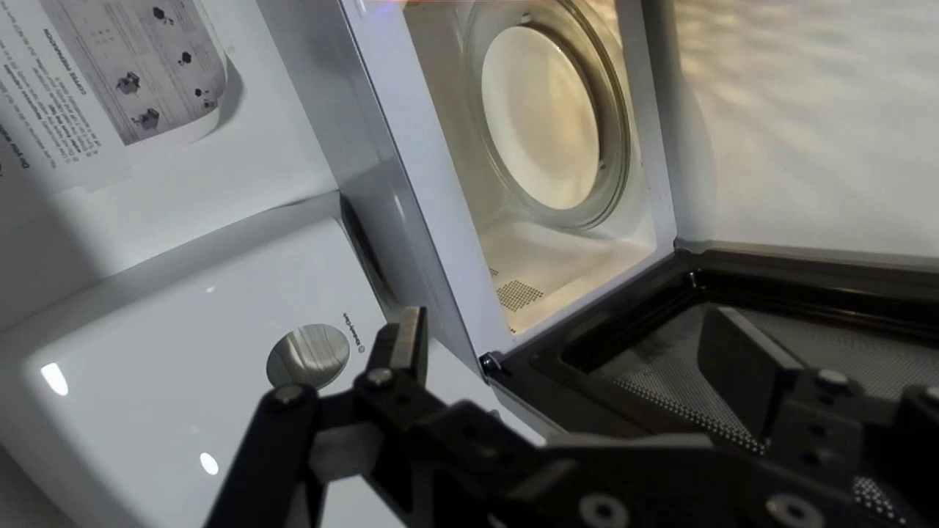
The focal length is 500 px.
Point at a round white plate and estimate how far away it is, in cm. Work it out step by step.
Position in the image: (539, 118)
Edge pixels: (507, 28), (572, 206)
Size in the image = √((572 − 507)² + (206 − 28)²) = 189 px
Physical size ≈ 19.2 cm
Distance = focal length × physical size / size in the image = 500 × 19.2 / 189 = 50.8 cm
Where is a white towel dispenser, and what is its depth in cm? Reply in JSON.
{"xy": [183, 309], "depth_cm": 45.5}
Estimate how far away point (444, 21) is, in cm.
59.8
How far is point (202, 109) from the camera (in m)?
0.524
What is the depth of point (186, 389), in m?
0.469
